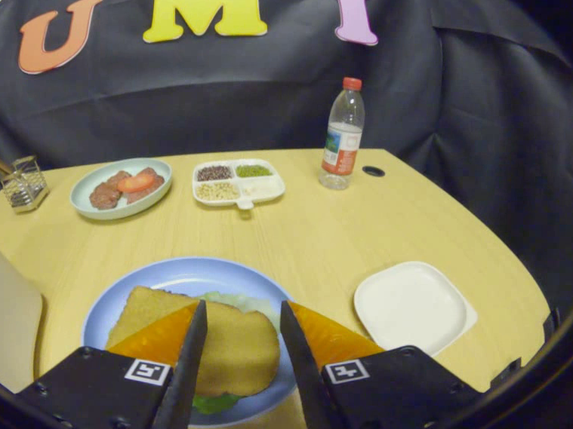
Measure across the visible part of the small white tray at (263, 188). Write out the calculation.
Actual size ≈ 16.8 cm
Opposite edges: (191, 187), (283, 181)
Apparent size = √((283 - 191)² + (187 - 181)²) = 92 px
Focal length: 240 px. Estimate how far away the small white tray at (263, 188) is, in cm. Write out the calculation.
Distance = focal length × actual size / apparent size = 240 × 16.8 / 92 = 43.8 cm
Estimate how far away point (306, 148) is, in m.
0.78
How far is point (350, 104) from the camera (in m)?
0.36
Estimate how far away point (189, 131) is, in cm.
67.1
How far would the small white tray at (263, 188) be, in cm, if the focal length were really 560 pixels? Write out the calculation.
Distance = focal length × actual size / apparent size = 560 × 16.8 / 92 = 102.3 cm
